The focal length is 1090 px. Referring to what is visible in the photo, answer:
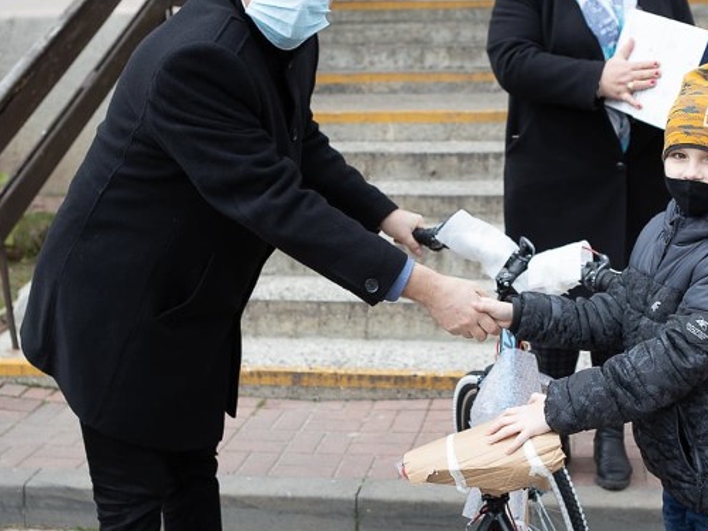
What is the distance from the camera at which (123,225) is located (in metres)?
2.66

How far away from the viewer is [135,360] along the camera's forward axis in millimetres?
2710

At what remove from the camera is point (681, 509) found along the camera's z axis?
99.0 inches

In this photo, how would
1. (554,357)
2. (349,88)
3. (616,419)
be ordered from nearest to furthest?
(616,419) < (554,357) < (349,88)

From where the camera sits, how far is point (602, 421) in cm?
220

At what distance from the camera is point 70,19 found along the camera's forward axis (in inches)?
221

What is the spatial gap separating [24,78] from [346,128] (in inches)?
76.8

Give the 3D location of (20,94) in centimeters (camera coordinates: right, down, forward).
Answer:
(-157, -81, 535)

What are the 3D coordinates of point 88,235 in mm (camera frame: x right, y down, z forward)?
(-633, -71, 2686)

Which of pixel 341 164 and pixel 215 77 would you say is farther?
pixel 341 164

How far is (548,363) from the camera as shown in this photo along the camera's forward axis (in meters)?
3.70

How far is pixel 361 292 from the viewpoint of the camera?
8.39ft

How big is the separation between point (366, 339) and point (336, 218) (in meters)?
2.77

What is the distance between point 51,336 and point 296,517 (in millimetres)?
1487

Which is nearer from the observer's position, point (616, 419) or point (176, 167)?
point (616, 419)

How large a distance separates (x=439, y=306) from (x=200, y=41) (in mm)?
800

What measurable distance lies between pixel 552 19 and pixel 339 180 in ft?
3.49

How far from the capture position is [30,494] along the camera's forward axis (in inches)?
165

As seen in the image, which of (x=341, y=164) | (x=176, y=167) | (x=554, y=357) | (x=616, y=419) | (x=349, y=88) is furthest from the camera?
(x=349, y=88)

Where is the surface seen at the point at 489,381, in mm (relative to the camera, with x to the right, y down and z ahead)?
(318, 274, 2557)

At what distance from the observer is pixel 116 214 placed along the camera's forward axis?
2.66 metres

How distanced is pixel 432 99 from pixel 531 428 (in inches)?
198

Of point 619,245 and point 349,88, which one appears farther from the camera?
point 349,88
